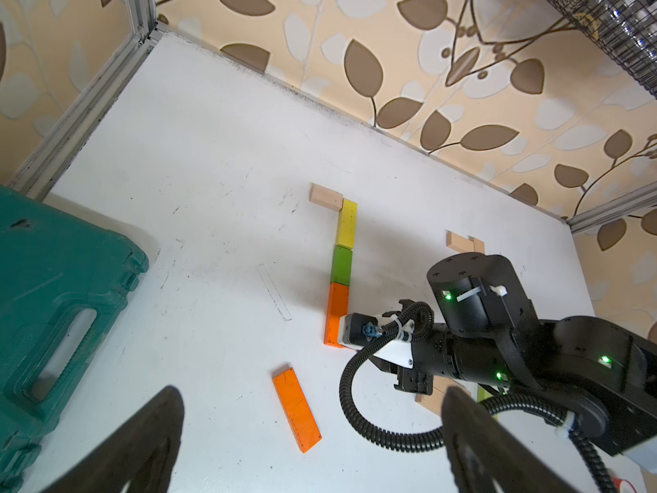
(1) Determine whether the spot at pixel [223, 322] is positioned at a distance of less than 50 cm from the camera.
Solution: yep
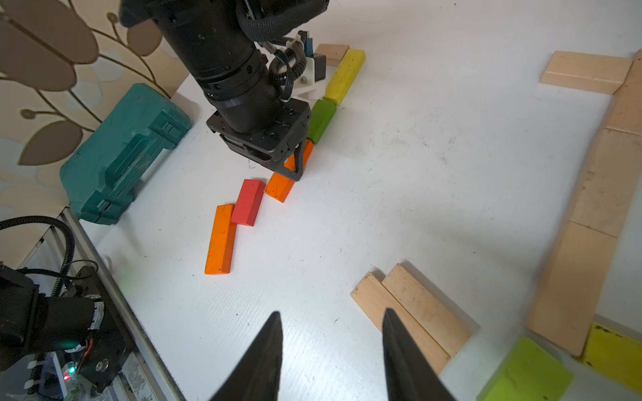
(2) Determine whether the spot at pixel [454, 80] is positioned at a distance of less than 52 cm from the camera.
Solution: yep
